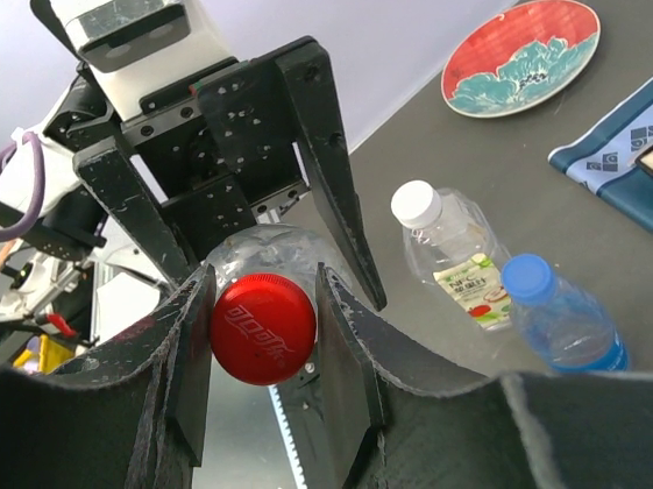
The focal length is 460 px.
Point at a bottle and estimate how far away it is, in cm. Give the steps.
Position in the image: (561, 320)
Endpoints: (528, 344), (591, 297)
Apparent size = √((591 - 528)² + (344 - 297)²) = 79 px
Physical size ≈ 6.1 cm
Distance from the camera = focal length · physical size / apparent size = 460 · 6.1 / 79 = 35.5 cm
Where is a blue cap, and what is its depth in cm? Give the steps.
Position in the image: (527, 276)
Endpoints: (529, 254), (529, 304)
Apparent size = 304 - 254 = 50 px
Physical size ≈ 3.4 cm
Distance from the camera = focal length · physical size / apparent size = 460 · 3.4 / 50 = 31.3 cm
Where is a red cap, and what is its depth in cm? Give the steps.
Position in the image: (263, 323)
Endpoints: (263, 274), (263, 384)
Apparent size = 384 - 274 = 110 px
Physical size ≈ 3.0 cm
Distance from the camera = focal length · physical size / apparent size = 460 · 3.0 / 110 = 12.5 cm
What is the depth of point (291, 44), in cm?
19.8
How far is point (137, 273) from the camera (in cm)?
94.6
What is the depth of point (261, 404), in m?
0.684
